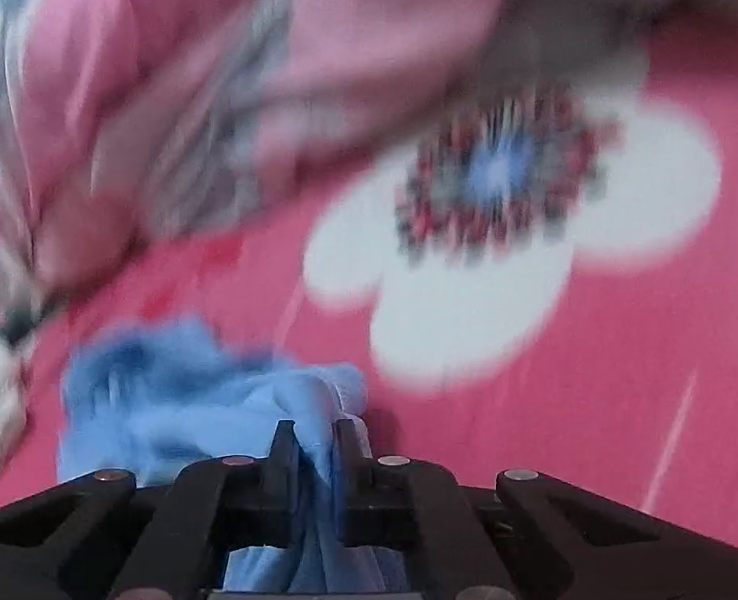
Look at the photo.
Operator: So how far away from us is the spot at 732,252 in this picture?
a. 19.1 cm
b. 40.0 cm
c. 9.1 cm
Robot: a
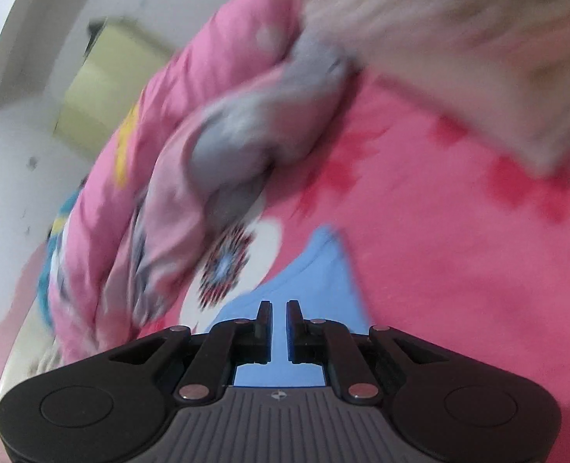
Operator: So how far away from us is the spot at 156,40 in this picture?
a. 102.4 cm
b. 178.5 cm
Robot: b
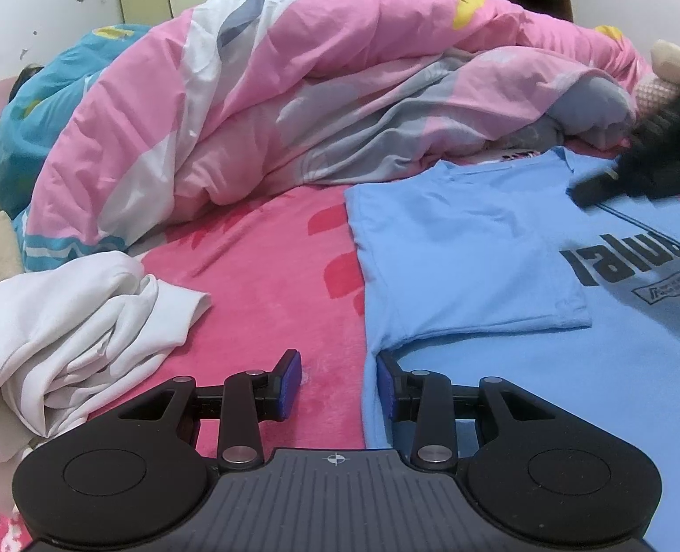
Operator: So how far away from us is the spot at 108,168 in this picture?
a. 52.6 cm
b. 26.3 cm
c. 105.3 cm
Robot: b
